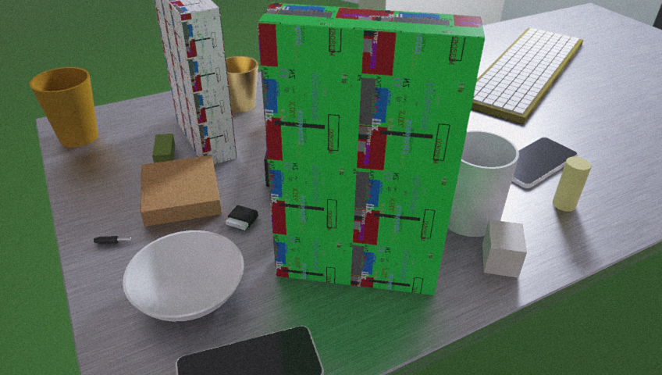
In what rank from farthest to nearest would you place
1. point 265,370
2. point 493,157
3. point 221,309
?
point 493,157, point 221,309, point 265,370

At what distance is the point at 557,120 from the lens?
3.153ft

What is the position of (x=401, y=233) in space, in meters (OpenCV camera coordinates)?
(0.077, 0.050, 0.581)

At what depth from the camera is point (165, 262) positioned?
25.53 inches

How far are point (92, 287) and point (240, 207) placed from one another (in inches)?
8.27

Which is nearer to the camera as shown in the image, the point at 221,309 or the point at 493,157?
the point at 221,309

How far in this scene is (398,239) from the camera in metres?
0.587

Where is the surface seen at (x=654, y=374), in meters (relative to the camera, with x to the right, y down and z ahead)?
(0.817, 0.472, 1.342)

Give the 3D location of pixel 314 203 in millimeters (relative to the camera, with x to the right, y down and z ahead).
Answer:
(-18, 17, 573)

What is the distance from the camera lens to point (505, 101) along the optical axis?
3.211ft

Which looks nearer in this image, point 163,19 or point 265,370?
point 265,370

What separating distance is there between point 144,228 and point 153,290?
0.408 feet

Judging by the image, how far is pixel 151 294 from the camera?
2.022 feet

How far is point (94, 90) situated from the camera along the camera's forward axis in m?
2.496

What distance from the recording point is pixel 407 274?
618 mm

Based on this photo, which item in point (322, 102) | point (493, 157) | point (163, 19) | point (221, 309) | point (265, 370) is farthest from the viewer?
point (163, 19)

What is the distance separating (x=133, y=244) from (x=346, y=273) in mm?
285

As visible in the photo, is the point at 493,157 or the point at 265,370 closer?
the point at 265,370

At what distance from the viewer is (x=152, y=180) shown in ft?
2.495

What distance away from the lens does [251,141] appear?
89.4 centimetres

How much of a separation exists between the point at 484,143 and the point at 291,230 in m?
0.300

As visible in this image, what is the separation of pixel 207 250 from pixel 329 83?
290mm

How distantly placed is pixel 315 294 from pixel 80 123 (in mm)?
496
